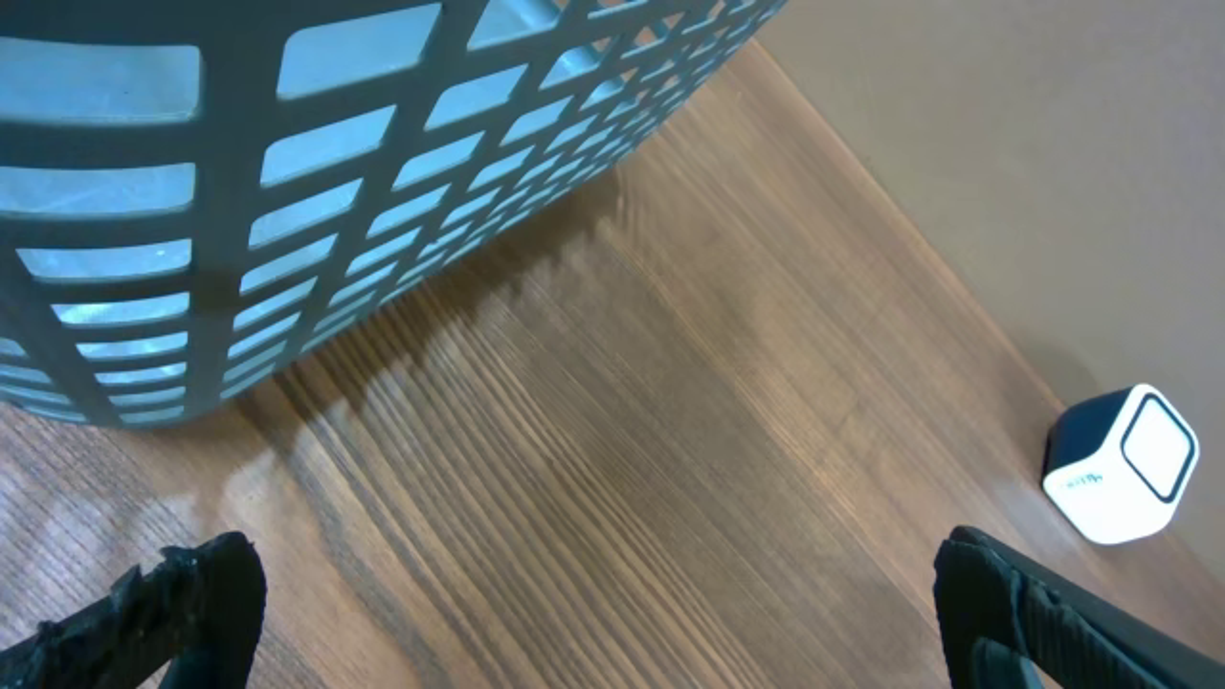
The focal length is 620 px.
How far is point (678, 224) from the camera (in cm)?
45.5
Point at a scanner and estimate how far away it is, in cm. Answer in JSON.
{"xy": [1122, 466], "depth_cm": 52.5}
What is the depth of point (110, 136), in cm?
8.5
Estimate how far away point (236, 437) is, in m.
0.251
